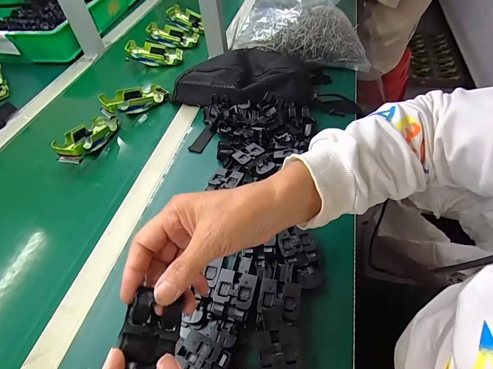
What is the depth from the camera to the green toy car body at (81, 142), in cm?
54.9
